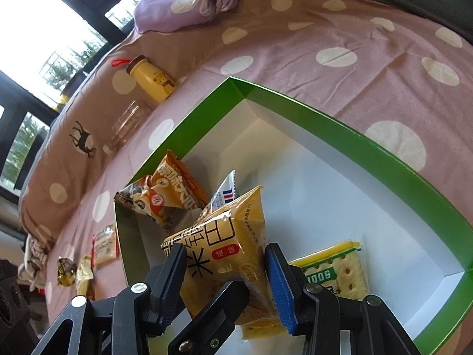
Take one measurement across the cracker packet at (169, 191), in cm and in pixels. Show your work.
True size ≈ 6.2 cm
Edge pixels: (143, 214), (190, 174)
Size in pixels = √((190 - 143)² + (214 - 174)²) = 62 px
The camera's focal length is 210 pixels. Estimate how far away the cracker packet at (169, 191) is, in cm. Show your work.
Depth = focal length × true size / size in pixels = 210 × 6.2 / 62 = 21.0 cm
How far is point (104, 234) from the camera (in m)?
0.33
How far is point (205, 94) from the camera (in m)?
0.34
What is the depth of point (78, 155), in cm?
48.8
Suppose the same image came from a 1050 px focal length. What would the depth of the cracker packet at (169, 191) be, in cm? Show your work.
Depth = focal length × true size / size in pixels = 1050 × 6.2 / 62 = 105.0 cm
